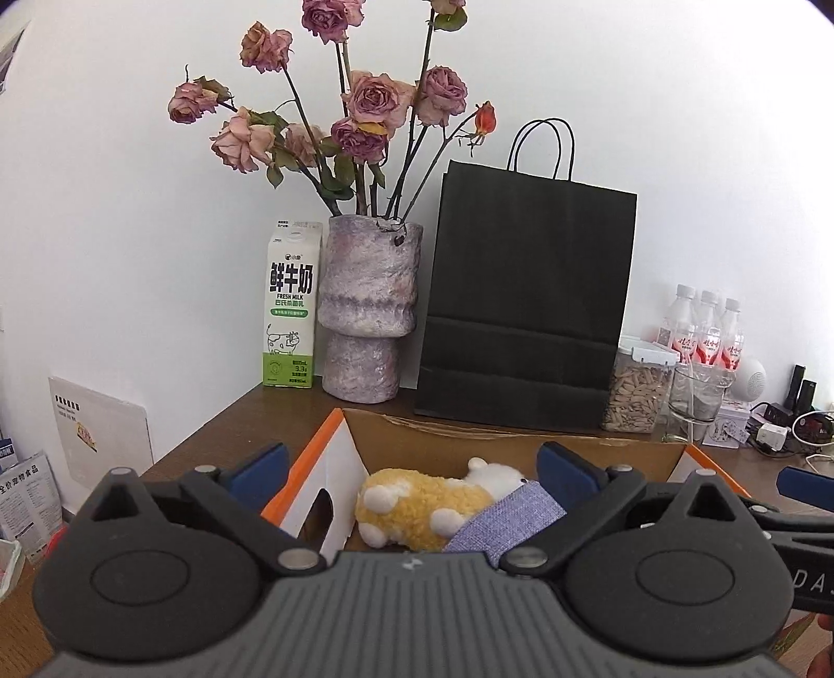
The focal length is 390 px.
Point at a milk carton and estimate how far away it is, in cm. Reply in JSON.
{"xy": [296, 241], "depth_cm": 49.5}
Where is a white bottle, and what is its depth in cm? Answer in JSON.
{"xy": [731, 333], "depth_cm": 51.3}
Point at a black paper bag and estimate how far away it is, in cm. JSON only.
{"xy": [531, 255], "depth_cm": 45.8}
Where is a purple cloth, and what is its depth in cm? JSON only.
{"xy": [525, 511], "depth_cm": 21.8}
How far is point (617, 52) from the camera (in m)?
0.456
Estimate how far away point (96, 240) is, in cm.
61.5
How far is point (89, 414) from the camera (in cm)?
71.4
